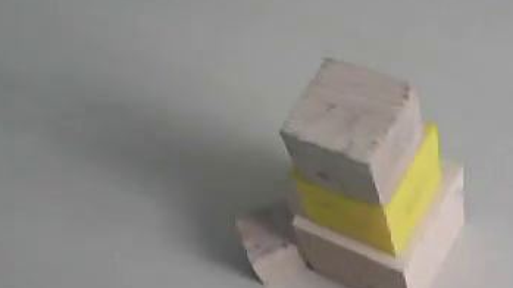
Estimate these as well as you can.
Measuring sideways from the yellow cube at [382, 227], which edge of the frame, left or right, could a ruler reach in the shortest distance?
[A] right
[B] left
A
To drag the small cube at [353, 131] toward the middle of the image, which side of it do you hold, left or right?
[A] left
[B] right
A
